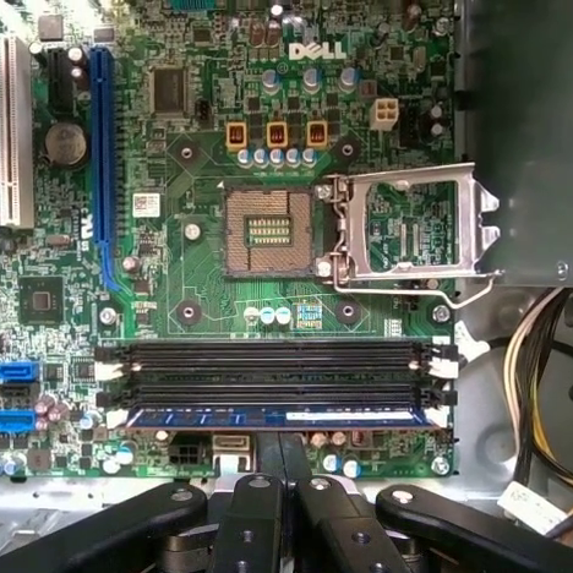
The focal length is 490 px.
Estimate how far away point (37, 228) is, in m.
0.23
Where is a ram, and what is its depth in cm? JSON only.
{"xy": [274, 418], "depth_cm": 21.2}
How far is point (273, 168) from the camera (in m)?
0.23
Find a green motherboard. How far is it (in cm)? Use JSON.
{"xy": [172, 295], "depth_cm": 23.1}
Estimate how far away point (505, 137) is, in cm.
19.4
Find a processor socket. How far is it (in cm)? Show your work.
Location: (268, 228)
Edge pixels: (269, 189), (269, 276)
Size in the image = 276 - 189 = 87 px
Real size: about 4.1 cm
Distance from the camera = focal length * real size / size in the image = 490 * 4.1 / 87 = 23.1 cm
